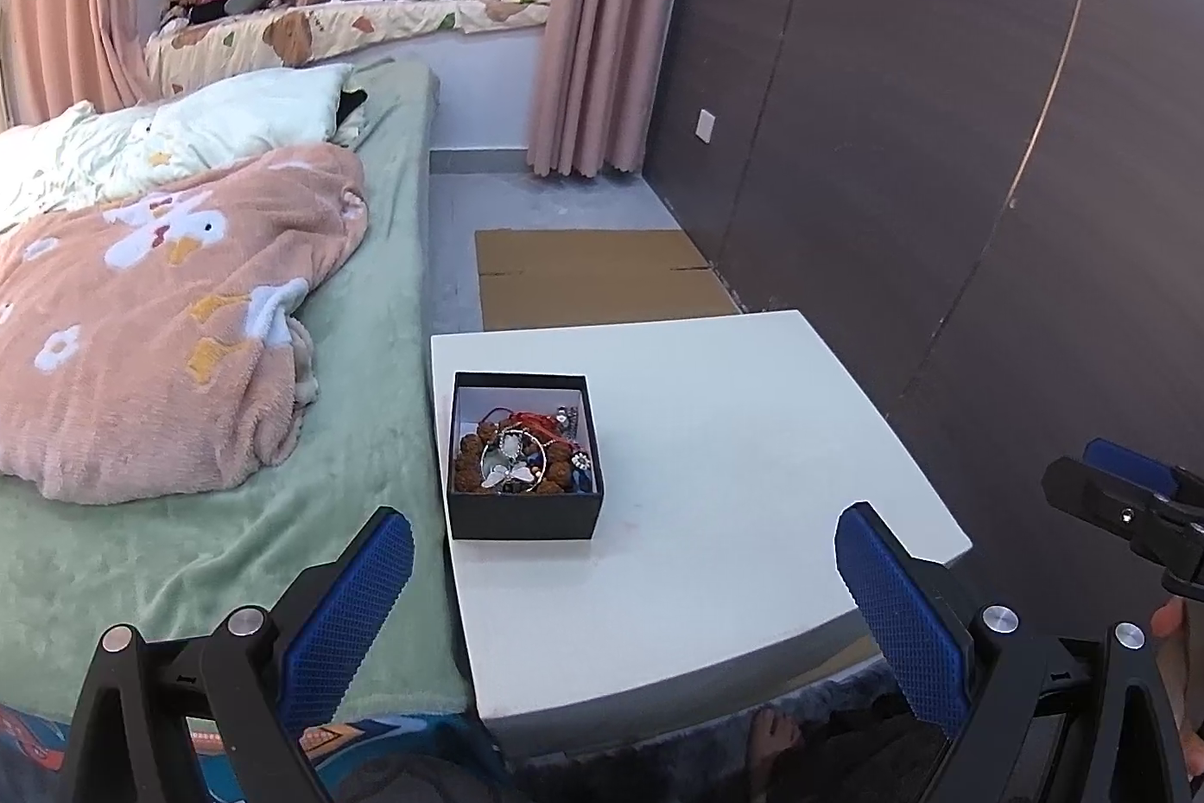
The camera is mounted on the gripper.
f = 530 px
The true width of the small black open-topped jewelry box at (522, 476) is 0.112 metres.
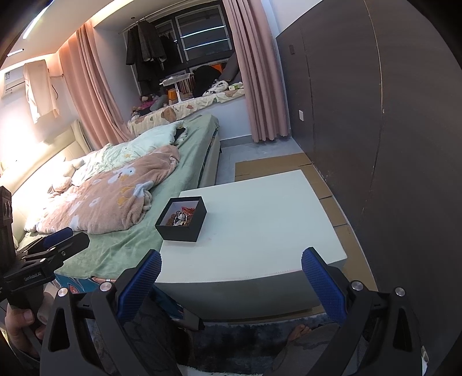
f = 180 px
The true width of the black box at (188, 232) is 0.129 metres.
